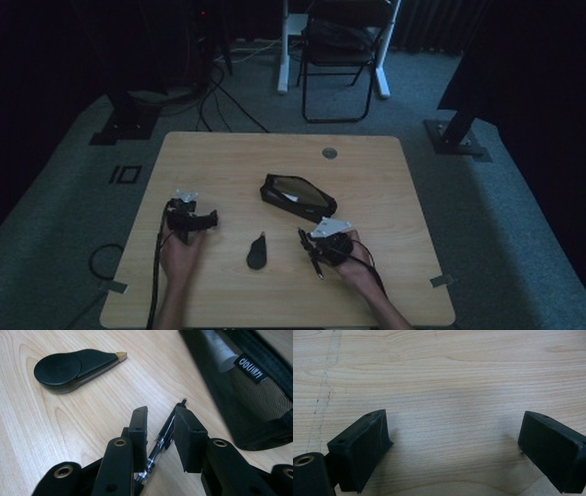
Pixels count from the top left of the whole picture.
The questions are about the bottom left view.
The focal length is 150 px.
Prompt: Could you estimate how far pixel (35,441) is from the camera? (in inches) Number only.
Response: 5.4

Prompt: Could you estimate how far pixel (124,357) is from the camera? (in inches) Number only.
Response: 7.4

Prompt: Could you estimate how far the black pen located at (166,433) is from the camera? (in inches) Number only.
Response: 5.4

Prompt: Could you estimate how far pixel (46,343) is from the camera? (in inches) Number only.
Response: 7.8

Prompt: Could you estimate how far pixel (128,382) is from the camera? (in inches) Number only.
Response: 6.9

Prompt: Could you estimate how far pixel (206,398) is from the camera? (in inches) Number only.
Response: 6.8

